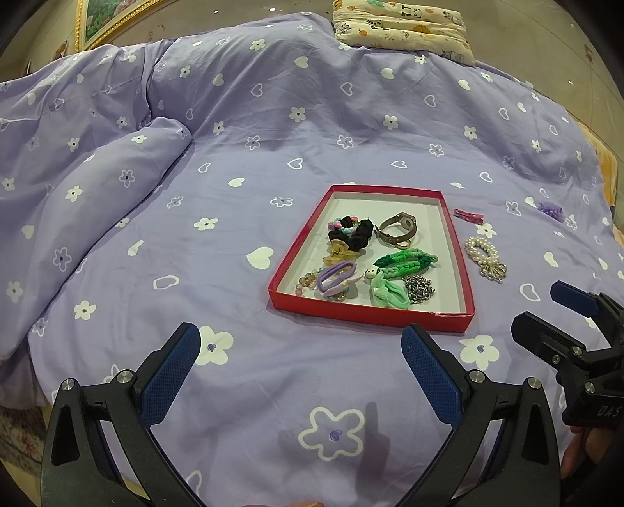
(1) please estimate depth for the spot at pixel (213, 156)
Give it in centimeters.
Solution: around 58.6 cm
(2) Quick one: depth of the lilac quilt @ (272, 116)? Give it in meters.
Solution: around 0.546 m
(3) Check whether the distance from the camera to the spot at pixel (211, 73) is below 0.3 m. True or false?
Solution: false
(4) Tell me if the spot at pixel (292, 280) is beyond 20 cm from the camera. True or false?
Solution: true
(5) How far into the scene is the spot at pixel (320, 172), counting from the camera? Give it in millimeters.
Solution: around 503 mm
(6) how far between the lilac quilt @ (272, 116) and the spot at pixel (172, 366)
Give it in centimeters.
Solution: around 61.9 cm
